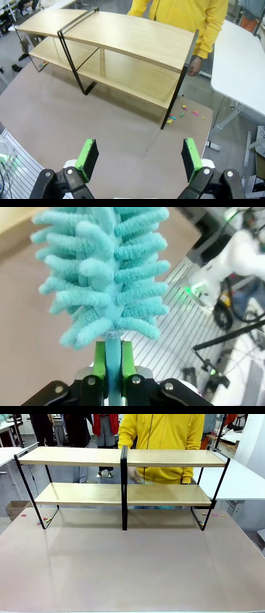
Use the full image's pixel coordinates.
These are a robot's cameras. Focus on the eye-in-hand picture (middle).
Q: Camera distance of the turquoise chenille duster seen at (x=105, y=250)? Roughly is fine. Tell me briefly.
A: Roughly 0.10 m from the viewpoint.
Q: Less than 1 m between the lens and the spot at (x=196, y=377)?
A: yes
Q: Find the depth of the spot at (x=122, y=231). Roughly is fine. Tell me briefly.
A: 0.10 m, roughly.
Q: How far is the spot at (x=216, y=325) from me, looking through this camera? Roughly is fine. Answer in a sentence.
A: It's 1.07 m away.
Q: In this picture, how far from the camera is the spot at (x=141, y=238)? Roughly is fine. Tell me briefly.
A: Around 0.10 m.
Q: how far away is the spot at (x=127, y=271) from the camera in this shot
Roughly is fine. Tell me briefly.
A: 0.11 m, roughly.
